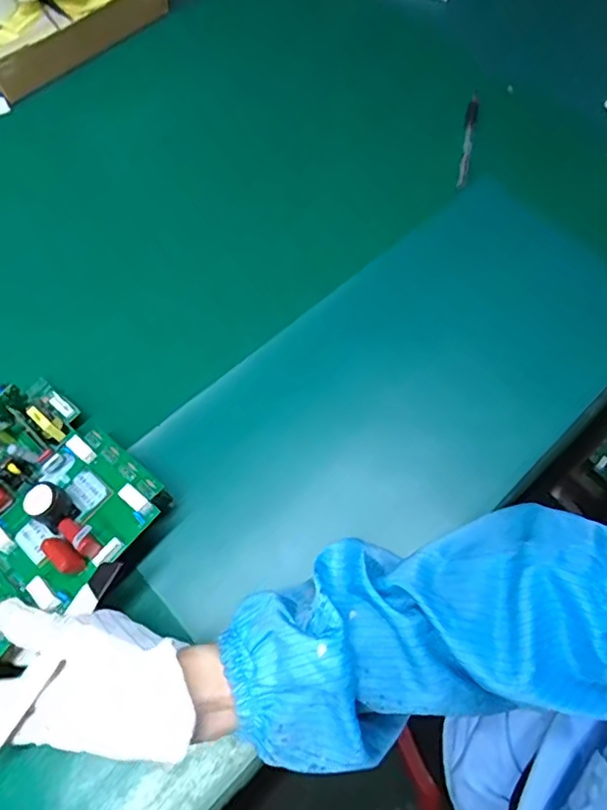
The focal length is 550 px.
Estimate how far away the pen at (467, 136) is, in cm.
54.9
